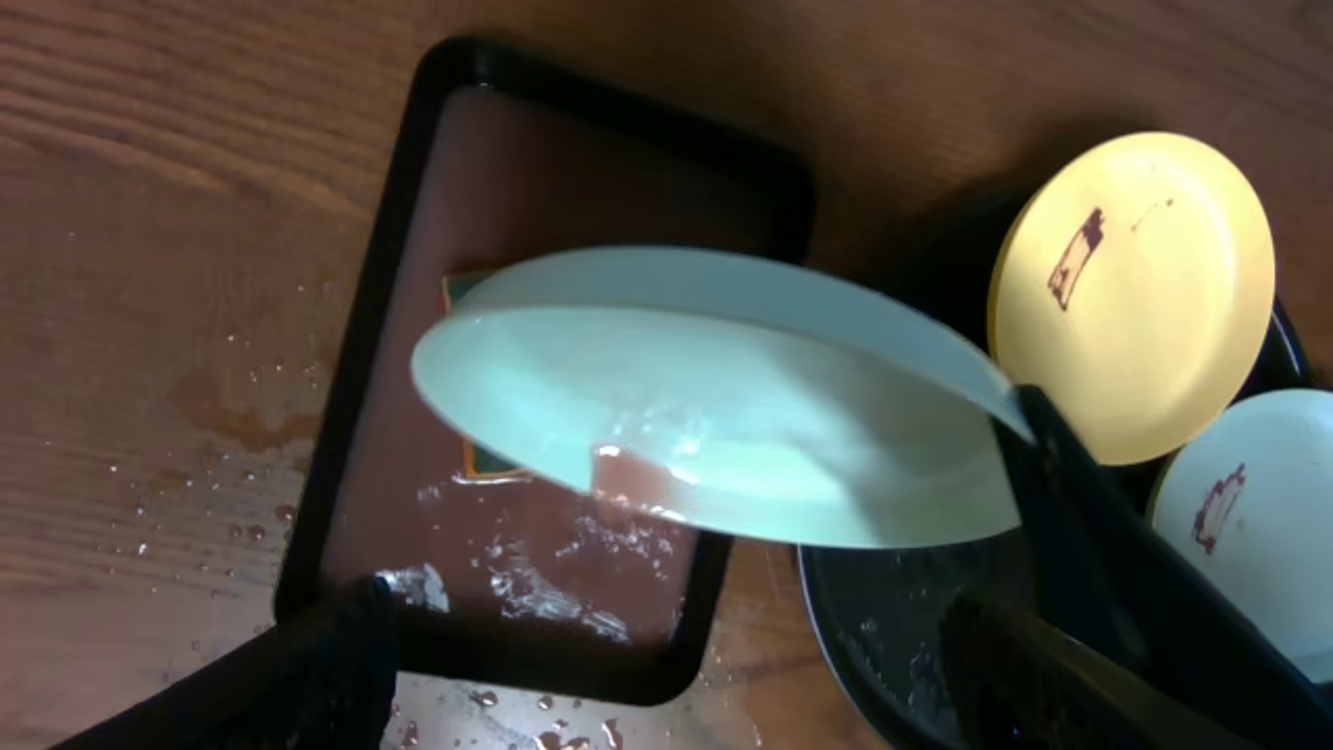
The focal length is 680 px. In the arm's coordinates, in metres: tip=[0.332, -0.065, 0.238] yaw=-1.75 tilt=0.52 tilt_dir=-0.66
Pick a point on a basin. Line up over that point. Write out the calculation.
Basin: at (605, 209)
Going straight down, the gripper lands at: (558, 468)
Offset right in the image ≈ 0.030 m
Offset up in the image ≈ 0.117 m
Image right, in the arm's axes = (cos(yaw), sin(yaw)) = (cos(-1.75), sin(-1.75)) = (-0.178, -0.984)
Image up, in the arm's axes = (-sin(yaw), cos(yaw)) = (0.984, -0.178)
Move = offset right * image right + offset up * image up = 0.030 * (-0.178, -0.984) + 0.117 * (0.984, -0.178) = (0.110, -0.050) m
Target = tip + move = (0.332, -0.065) + (0.110, -0.050) = (0.442, -0.115) m
Length of the move = sqrt(0.110^2 + (-0.050)^2) = 0.121 m
Lined up already (within 0.02 m)? 0.121 >= 0.02, so no
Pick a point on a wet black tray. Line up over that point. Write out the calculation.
Wet black tray: at (896, 623)
Going straight down, the gripper lands at: (558, 468)
Offset right in the image ≈ 0.194 m
Offset up in the image ≈ -0.103 m
Image right, in the arm's axes = (cos(yaw), sin(yaw)) = (cos(-1.75), sin(-1.75)) = (-0.178, -0.984)
Image up, in the arm's axes = (-sin(yaw), cos(yaw)) = (0.984, -0.178)
Move = offset right * image right + offset up * image up = 0.194 * (-0.178, -0.984) + (-0.103) * (0.984, -0.178) = (-0.136, -0.173) m
Target = tip + move = (0.332, -0.065) + (-0.136, -0.173) = (0.196, -0.238) m
Length of the move = sqrt((-0.136)^2 + (-0.173)^2) = 0.220 m
Lined up already (within 0.02 m)? 0.220 >= 0.02, so no
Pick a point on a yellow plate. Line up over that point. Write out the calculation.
Yellow plate: at (1136, 292)
Going straight down, the gripper lands at: (558, 468)
Offset right in the image ≈ 0.339 m
Offset up in the image ≈ 0.085 m
Image right, in the arm's axes = (cos(yaw), sin(yaw)) = (cos(-1.75), sin(-1.75)) = (-0.178, -0.984)
Image up, in the arm's axes = (-sin(yaw), cos(yaw)) = (0.984, -0.178)
Move = offset right * image right + offset up * image up = 0.339 * (-0.178, -0.984) + 0.085 * (0.984, -0.178) = (0.023, -0.349) m
Target = tip + move = (0.332, -0.065) + (0.023, -0.349) = (0.355, -0.414) m
Length of the move = sqrt(0.023^2 + (-0.349)^2) = 0.350 m
Lined up already (within 0.02 m)? 0.350 >= 0.02, so no
